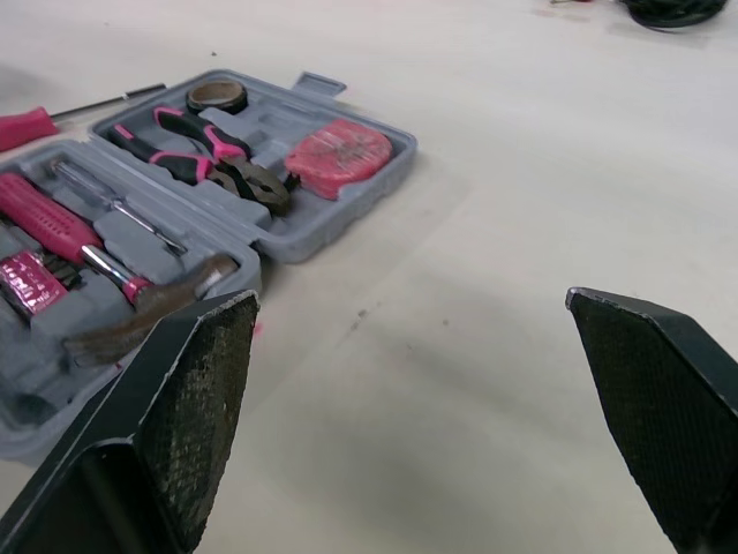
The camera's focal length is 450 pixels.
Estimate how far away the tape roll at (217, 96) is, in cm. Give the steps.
Actual size ~ 4.3 cm
Edge pixels: (187, 96), (247, 96)
Size in pixels = 247 - 187 = 60 px
Distance = focal length * actual size / size in pixels = 450 * 4.3 / 60 = 32.2 cm
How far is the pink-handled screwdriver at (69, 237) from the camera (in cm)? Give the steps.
Actual size ~ 2.1 cm
Edge pixels: (58, 254), (82, 220)
Size in pixels = sqrt((82 - 58)**2 + (254 - 220)**2) = 42 px
Distance = focal length * actual size / size in pixels = 450 * 2.1 / 42 = 22.5 cm
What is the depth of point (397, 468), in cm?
16.2
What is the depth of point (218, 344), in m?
0.08
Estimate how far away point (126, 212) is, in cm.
24.5
